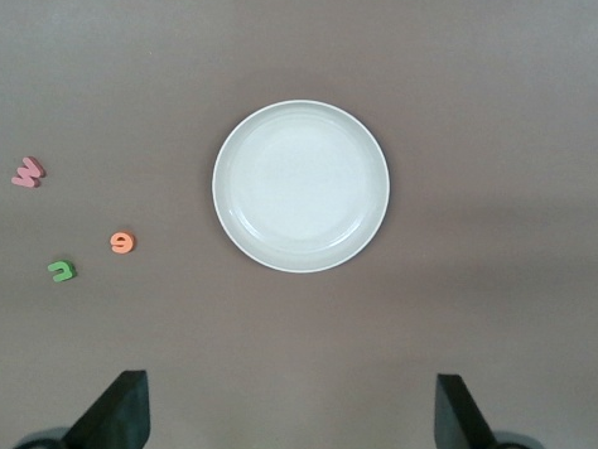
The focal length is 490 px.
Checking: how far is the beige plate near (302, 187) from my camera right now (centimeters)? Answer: 57 cm.
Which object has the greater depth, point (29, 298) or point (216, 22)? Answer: Point (29, 298).
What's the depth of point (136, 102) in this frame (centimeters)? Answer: 55 cm.
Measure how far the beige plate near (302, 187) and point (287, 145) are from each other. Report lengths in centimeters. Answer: 5 cm.
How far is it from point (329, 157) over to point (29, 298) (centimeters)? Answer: 41 cm.
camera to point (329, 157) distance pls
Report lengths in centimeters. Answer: 56 cm.
